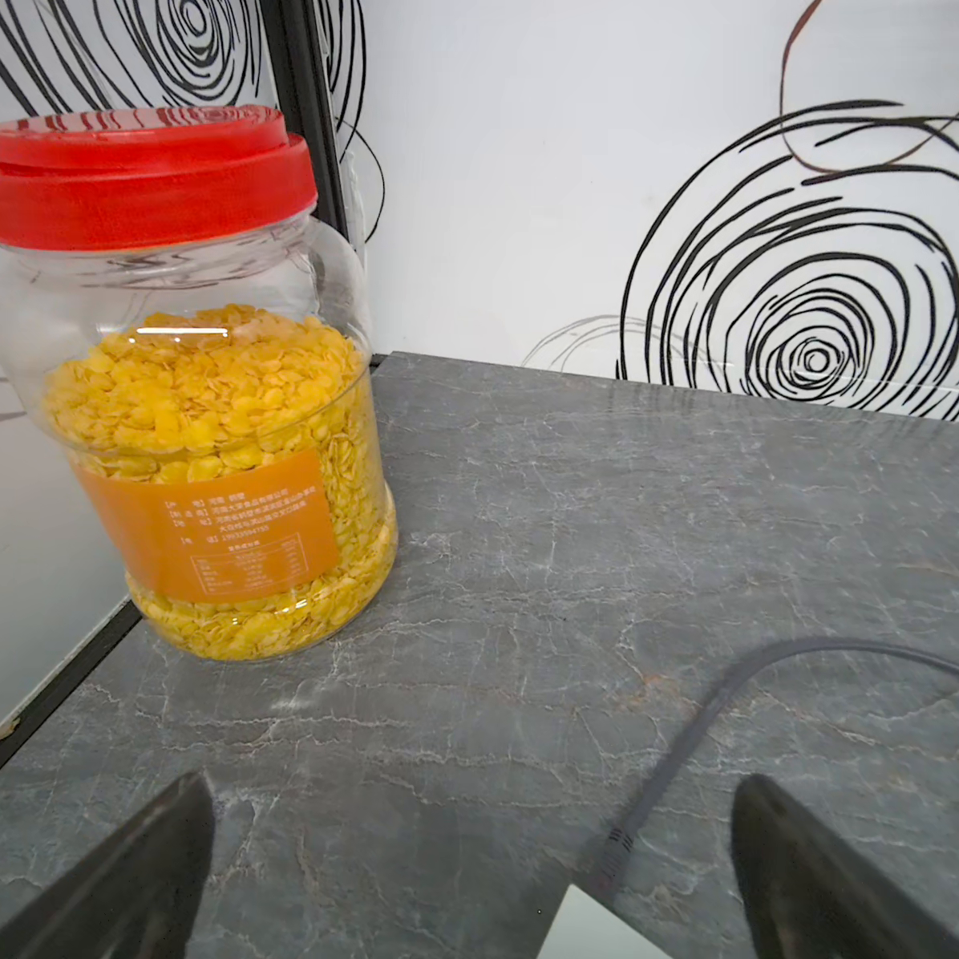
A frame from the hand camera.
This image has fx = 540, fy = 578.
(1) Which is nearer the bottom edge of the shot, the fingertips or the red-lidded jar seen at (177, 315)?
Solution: the fingertips
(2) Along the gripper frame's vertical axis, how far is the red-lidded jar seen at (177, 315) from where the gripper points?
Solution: up by 5.3 centimetres
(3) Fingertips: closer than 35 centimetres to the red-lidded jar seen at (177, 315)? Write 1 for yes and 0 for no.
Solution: 1
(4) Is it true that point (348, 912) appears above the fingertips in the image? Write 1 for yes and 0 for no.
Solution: 0
